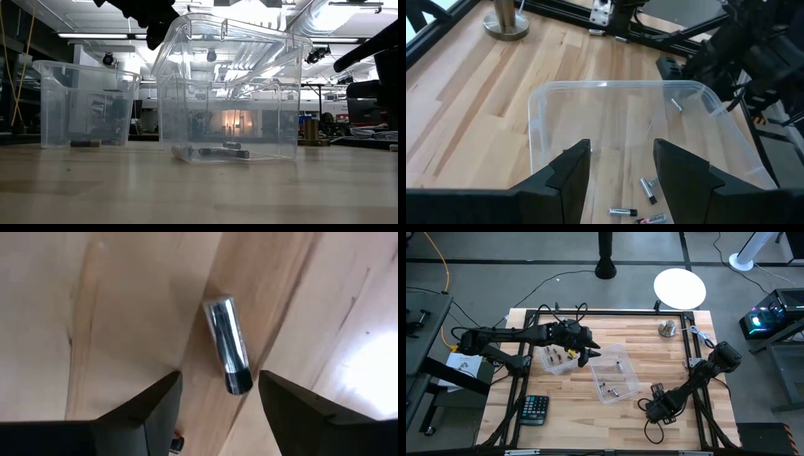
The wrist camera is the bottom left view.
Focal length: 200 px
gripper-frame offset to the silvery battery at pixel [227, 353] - 0 cm to the right; 2 cm up; 1 cm back
